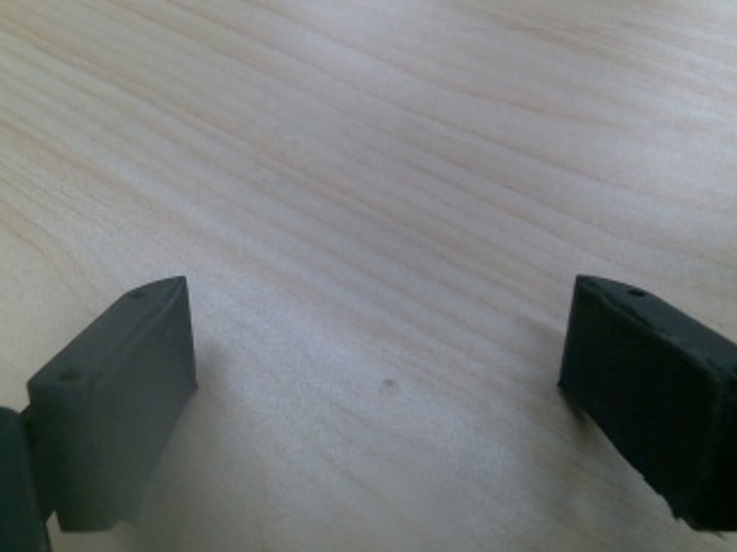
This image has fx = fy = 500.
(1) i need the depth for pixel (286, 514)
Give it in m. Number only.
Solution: 0.090
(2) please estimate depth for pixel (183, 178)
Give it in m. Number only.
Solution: 0.126
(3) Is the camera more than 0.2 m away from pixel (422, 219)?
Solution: nope
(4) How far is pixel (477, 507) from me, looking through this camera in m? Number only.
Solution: 0.093
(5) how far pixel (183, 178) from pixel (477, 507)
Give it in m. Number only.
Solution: 0.102
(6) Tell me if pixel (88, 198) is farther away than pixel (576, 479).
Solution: yep
